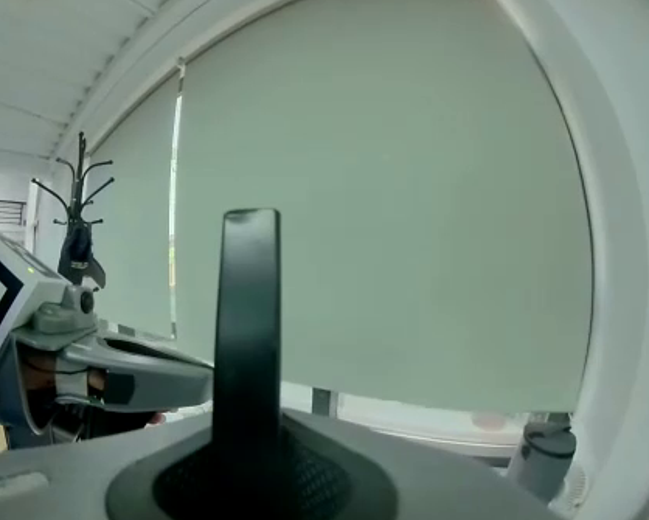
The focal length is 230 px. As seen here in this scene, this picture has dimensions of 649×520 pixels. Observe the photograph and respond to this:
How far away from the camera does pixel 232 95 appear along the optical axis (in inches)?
41.35

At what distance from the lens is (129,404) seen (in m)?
0.088

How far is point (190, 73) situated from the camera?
119.1 centimetres

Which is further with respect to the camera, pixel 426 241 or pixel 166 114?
pixel 166 114

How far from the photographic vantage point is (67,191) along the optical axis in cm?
157.6

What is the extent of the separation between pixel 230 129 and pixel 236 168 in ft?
0.765

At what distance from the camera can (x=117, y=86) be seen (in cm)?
121.9

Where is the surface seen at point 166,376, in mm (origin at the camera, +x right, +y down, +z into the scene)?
(-93, 71, 110)

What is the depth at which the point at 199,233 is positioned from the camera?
1057 mm

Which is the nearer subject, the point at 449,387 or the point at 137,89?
the point at 449,387

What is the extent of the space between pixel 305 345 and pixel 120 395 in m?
0.806

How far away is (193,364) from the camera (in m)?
0.143

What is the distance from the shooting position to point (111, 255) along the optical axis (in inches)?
54.10

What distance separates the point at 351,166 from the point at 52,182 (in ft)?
13.610

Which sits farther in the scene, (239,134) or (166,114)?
(166,114)

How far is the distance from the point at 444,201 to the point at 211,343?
112.5 centimetres

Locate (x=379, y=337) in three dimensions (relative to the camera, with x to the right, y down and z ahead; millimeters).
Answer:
(191, 255, 777)

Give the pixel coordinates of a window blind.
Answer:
[413, 202]
